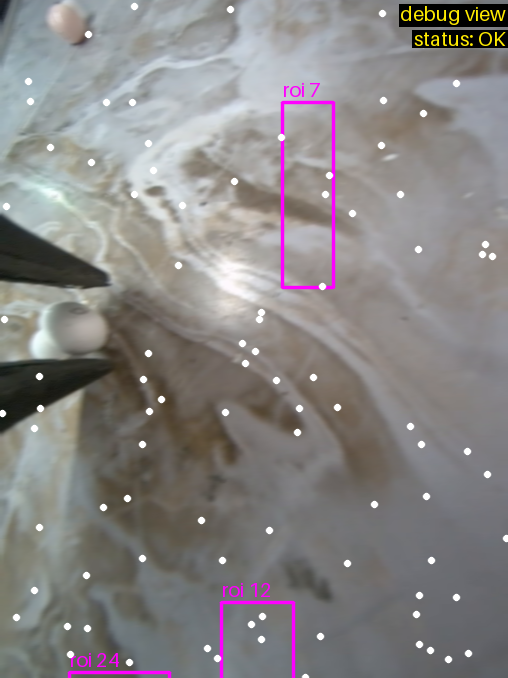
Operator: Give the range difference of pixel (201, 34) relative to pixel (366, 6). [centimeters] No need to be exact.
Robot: 3 cm.
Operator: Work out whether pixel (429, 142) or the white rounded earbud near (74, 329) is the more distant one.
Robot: The white rounded earbud near (74, 329).
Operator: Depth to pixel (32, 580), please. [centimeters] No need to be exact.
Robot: 9 cm.
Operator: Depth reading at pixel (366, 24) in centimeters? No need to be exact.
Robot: 8 cm.
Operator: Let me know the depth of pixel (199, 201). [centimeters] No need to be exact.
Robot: 9 cm.
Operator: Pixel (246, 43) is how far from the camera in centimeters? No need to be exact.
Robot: 10 cm.
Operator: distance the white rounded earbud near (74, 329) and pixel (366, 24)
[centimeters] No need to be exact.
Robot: 12 cm.
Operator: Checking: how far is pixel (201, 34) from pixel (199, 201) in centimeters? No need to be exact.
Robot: 8 cm.
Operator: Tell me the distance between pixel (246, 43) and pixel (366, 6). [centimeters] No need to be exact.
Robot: 4 cm.
